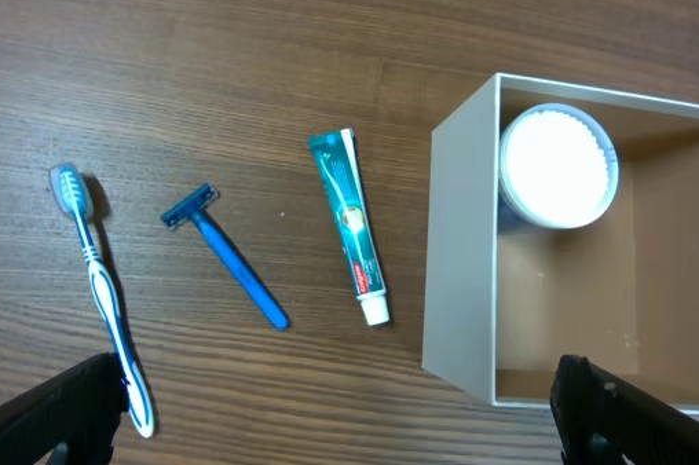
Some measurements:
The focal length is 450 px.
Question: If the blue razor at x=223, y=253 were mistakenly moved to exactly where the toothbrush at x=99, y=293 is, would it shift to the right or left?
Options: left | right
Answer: left

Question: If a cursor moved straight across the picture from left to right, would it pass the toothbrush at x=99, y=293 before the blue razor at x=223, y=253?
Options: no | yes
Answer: yes

